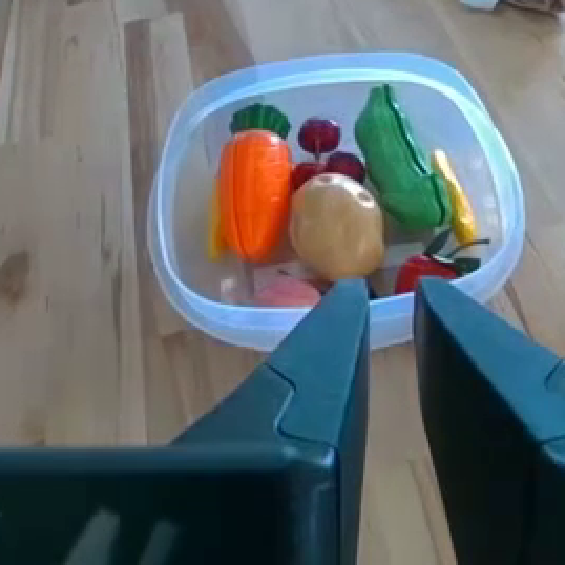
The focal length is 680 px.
What's the as-the-crow-flies distance from the orange carrot at (255, 196) to the green pod at (398, 154)? Roughly is fine. 8 centimetres
gripper aperture needed for the orange carrot? Roughly is fine. 4 centimetres
